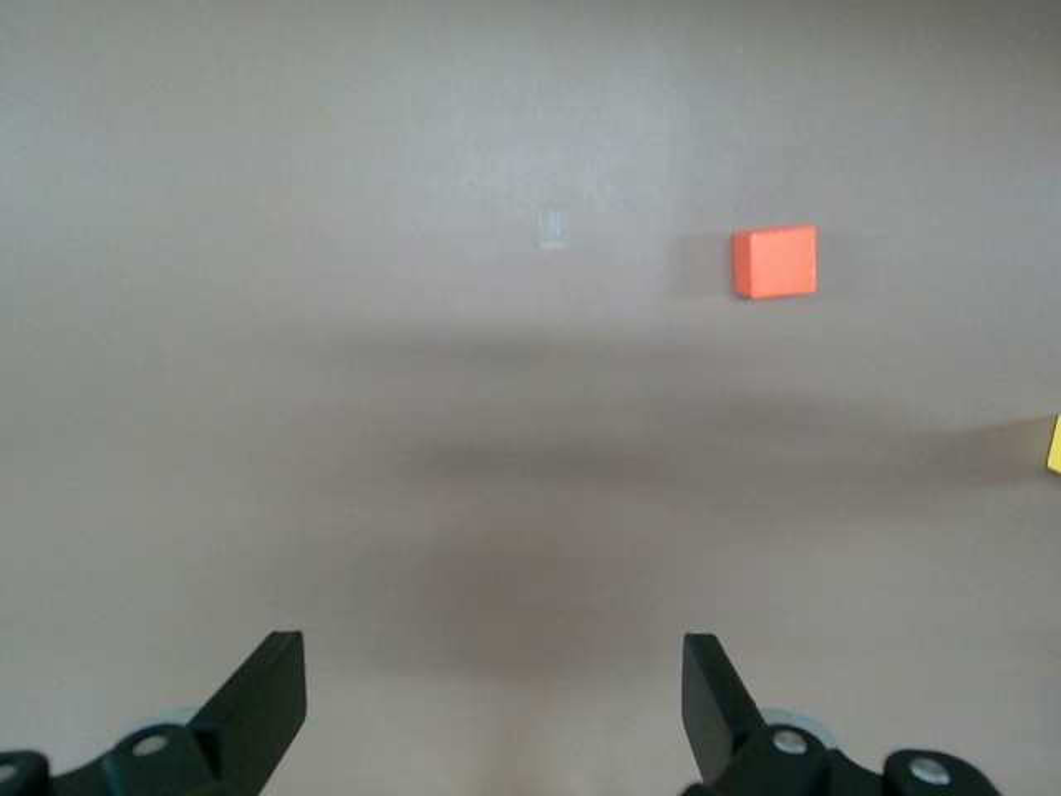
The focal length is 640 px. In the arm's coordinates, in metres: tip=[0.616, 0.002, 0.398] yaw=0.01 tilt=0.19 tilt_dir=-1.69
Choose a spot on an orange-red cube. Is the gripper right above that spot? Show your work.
Orange-red cube: at (775, 261)
Going straight down, the gripper lands at: (534, 347)
Error right in the image ≈ 0.187 m
Error up in the image ≈ 0.072 m
Image right, in the arm's axes = (cos(yaw), sin(yaw)) = (cos(0.01), sin(0.01)) = (1.000, 0.010)
Image up, in the arm's axes = (-sin(yaw), cos(yaw)) = (-0.010, 1.000)
Move = error right * image right + error up * image up = 0.187 * (1.000, 0.010) + 0.072 * (-0.010, 1.000) = (0.186, 0.074) m
Goal = tip + move = (0.616, 0.002) + (0.186, 0.074) = (0.802, 0.076) m
Distance to move = sqrt(0.186^2 + 0.074^2) = 0.200 m
Lined up (within 0.02 m)? 0.200 >= 0.02, so no
